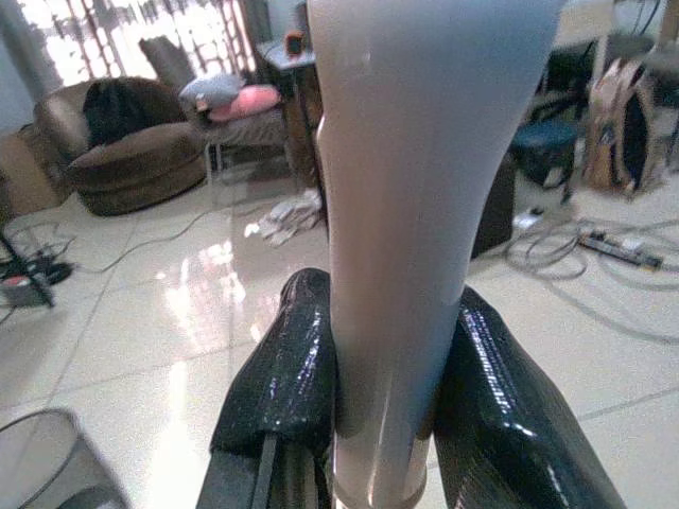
- closest to lens, the spot at (442, 362) or the spot at (646, 277): The spot at (442, 362)
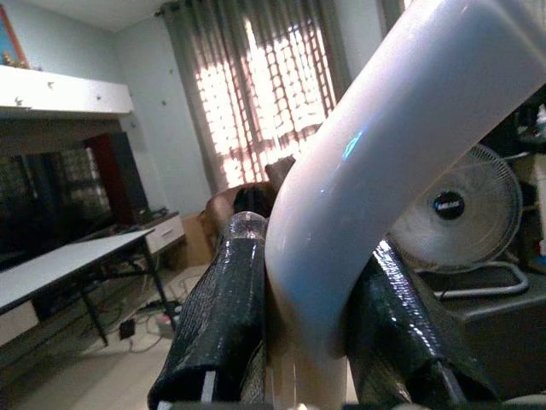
- closest to lens, the spot at (488, 191) or the spot at (284, 306): The spot at (284, 306)
